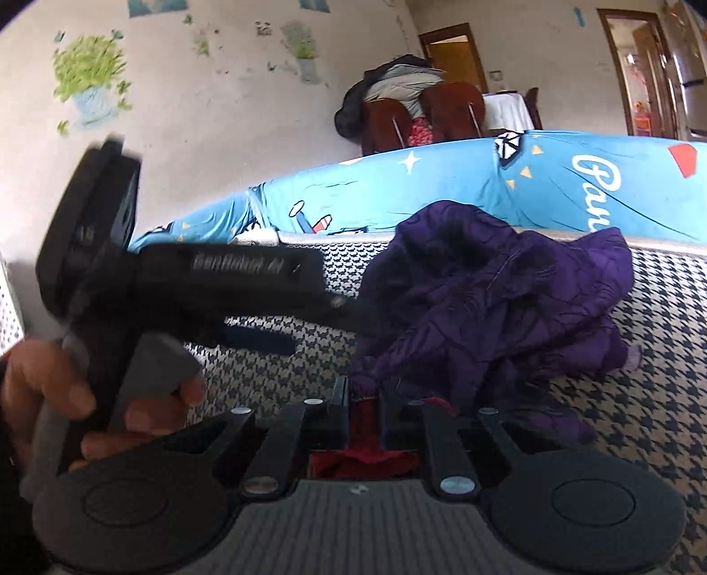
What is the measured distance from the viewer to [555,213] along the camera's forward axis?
0.468 meters

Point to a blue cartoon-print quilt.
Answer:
(444, 194)

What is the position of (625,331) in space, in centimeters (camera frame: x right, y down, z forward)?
(27.2, 3.8, 25.0)

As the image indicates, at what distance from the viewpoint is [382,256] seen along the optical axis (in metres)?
0.342

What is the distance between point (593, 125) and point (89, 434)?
441.4 centimetres

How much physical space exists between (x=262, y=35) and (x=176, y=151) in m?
0.868

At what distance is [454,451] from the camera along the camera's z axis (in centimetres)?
6.5

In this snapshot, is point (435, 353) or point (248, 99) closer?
point (435, 353)

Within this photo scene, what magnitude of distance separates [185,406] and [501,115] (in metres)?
2.106

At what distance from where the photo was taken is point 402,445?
0.085 metres

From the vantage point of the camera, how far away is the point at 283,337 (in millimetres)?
256

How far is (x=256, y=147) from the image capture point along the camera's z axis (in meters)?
1.435

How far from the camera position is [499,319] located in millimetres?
234

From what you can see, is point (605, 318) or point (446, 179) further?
point (446, 179)

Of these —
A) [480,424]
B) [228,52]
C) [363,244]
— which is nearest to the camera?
[480,424]

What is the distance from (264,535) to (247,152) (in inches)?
62.22

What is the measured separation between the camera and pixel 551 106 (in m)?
3.025

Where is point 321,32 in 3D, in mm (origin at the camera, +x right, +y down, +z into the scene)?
(-208, -1657, 1693)

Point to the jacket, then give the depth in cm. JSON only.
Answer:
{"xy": [499, 301], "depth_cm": 24.1}
